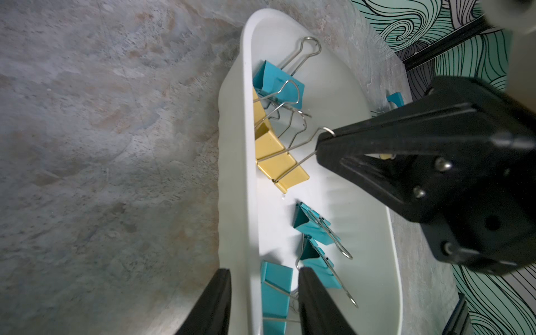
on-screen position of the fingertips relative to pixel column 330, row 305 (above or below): above
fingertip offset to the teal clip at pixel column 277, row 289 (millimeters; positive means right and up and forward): 9, -48, 24
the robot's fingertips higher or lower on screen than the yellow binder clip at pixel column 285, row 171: lower
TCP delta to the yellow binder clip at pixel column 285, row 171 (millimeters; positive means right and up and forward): 20, 9, 93
